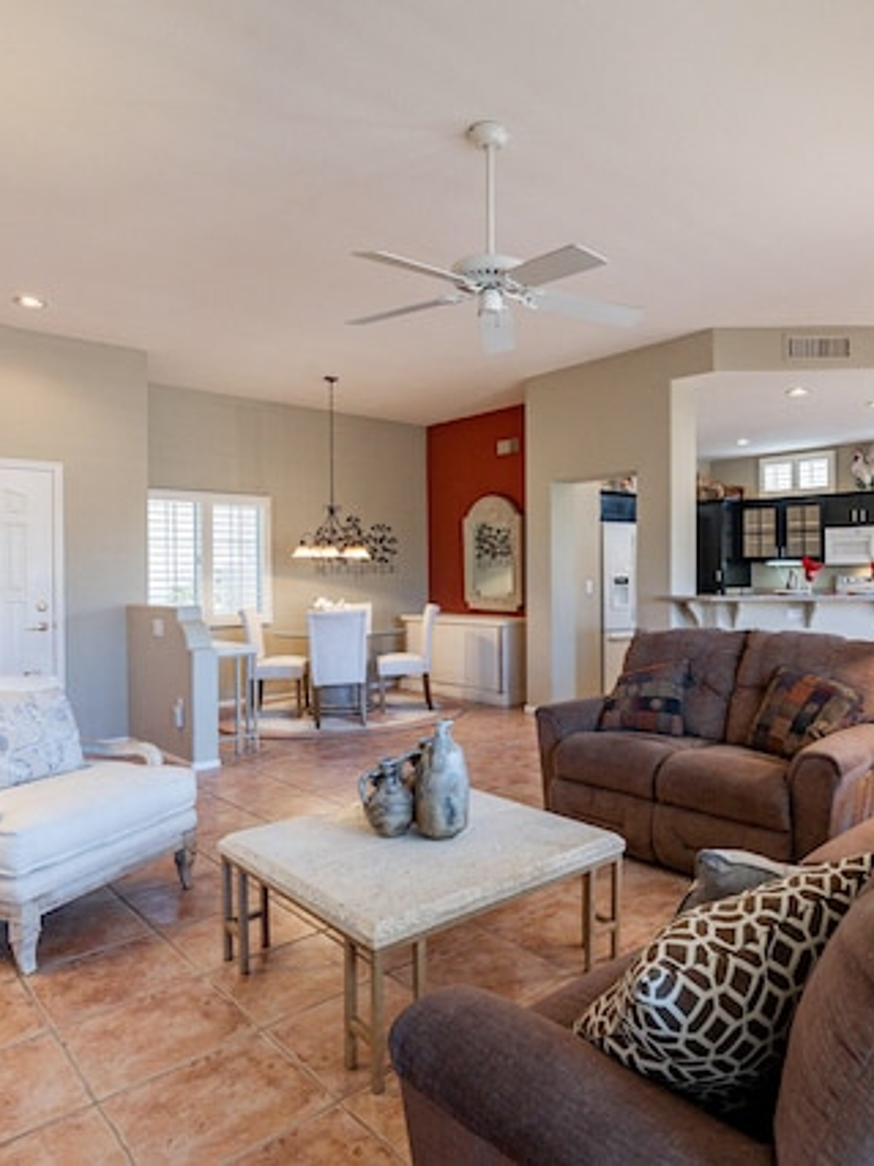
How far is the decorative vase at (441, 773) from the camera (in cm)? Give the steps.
Edges: (441, 719), (441, 841)
Physical span ≈ 36.2 cm
Span in the image = 841 − 719 = 122 px
Focal length ≈ 800 px
Distance from the camera = focal length × physical span ÷ span in the image = 800 × 36.2 ÷ 122 = 237.4 cm
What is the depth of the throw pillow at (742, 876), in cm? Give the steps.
Edges: (678, 907), (794, 867)
Physical span ≈ 21.5 cm
Span in the image = √((794 − 678)² + (907 − 867)²) = 123 px
Distance from the camera = focal length × physical span ÷ span in the image = 800 × 21.5 ÷ 123 = 139.8 cm
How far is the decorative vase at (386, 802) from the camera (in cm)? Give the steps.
Edges: (386, 758), (386, 838)
Physical span ≈ 23.8 cm
Span in the image = 838 − 758 = 80 px
Distance from the camera = focal length × physical span ÷ span in the image = 800 × 23.8 ÷ 80 = 238.0 cm
